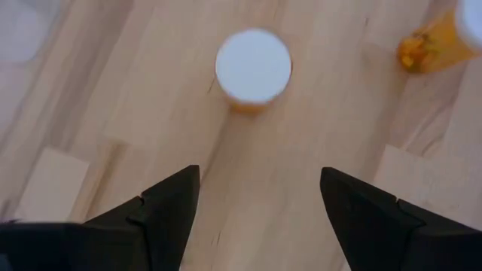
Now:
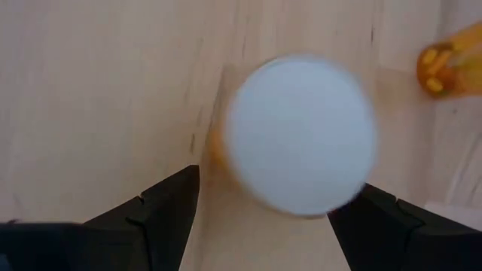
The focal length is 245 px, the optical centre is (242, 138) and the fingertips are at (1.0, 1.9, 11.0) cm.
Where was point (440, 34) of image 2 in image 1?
[426, 18]
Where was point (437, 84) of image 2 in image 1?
[410, 61]
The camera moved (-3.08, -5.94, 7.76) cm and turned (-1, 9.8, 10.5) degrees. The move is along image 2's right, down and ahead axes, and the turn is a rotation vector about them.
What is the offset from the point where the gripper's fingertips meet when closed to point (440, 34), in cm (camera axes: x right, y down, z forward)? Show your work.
Match in image 1: (426, 18)
Lens distortion: small
Without the rotation = (426, 18) rotated by (1, -9.8, -10.5) degrees = (347, -1)
Disparity in x = 347 - 440 = -93 px
Pixels from centre = 347 - 242 = 105 px
Depth = (focal length * move right - pixels from centre * move ahead) / disparity = (245 * (-3.08) - 105 * 7.76) / (-93) = (-754.6 - 814.8) / (-93) = -1569.4 / (-93) = 16.9 cm
Right of the camera ≈ 13.8 cm
Down from the camera ≈ -7.3 cm
Offset = (right, down, depth) - fingertips = (13.8, -7.3, 16.9) - (1.0, 1.9, 11.0) = (12.8, -9.2, 5.9) cm
Would the fingertips close on that exact spot? no
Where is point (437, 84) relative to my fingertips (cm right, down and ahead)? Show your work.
Match in image 1: (410, 61)
Lens distortion: small
Without the rotation = (410, 61) rotated by (1, -9.8, -10.5) degrees = (340, 40)
Disparity in x = 340 - 437 = -97 px
Pixels from centre = 340 - 242 = 98 px
Depth = (focal length * move right - pixels from centre * move ahead) / disparity = (245 * (-3.08) - 98 * 7.76) / (-97) = (-754.6 - 760.48) / (-97) = -1515.08 / (-97) = 15.6 cm
Right of the camera ≈ 12.6 cm
Down from the camera ≈ -3.5 cm
Offset = (right, down, depth) - fingertips = (12.6, -3.5, 15.6) - (1.0, 1.9, 11.0) = (11.6, -5.4, 4.6) cm
Would the fingertips close on that exact spot? no
